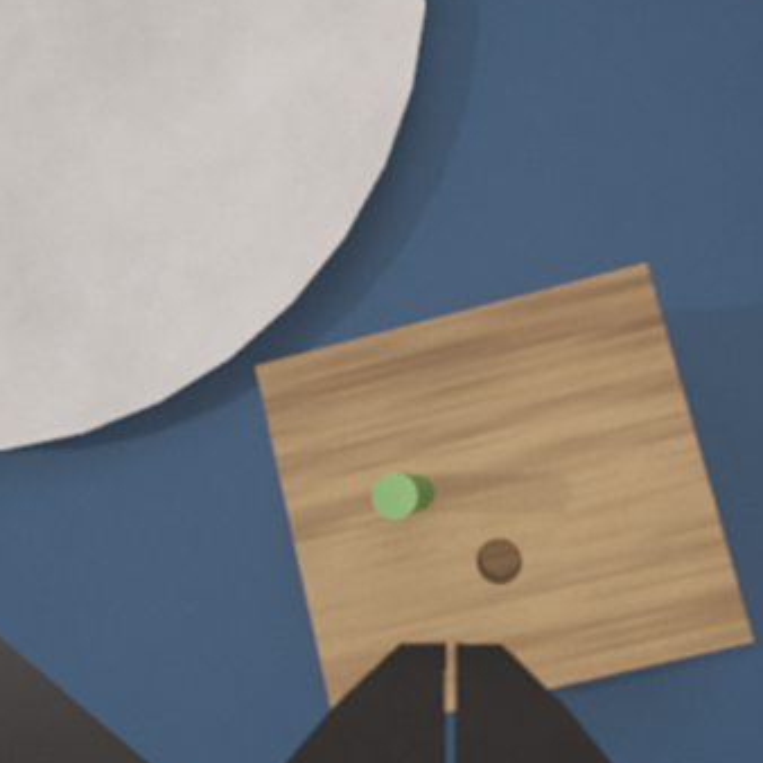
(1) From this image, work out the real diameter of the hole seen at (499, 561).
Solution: 1.0 centimeters
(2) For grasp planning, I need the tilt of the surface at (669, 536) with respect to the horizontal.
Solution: 0°
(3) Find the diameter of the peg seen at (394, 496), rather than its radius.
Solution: 0.8 centimeters
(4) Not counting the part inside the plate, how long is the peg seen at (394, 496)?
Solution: 2.9 centimeters
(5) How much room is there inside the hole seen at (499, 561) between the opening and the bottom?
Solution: 1.6 centimeters
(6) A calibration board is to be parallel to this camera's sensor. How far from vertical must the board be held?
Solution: 78°
